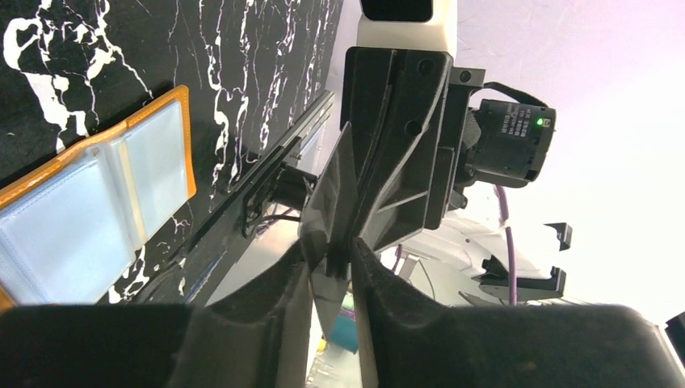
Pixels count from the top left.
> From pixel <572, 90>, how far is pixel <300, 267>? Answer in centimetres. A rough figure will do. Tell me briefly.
That's roughly 68 centimetres.
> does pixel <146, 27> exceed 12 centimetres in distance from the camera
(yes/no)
yes
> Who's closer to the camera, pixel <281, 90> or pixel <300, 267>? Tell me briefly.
Closer: pixel <300, 267>
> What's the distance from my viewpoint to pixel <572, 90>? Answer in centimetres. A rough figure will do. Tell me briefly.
Somewhere near 60 centimetres.
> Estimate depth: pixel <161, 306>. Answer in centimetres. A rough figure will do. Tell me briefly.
Pixel <161, 306> sits about 3 centimetres away.
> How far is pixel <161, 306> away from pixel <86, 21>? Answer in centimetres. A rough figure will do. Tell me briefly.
Around 19 centimetres.
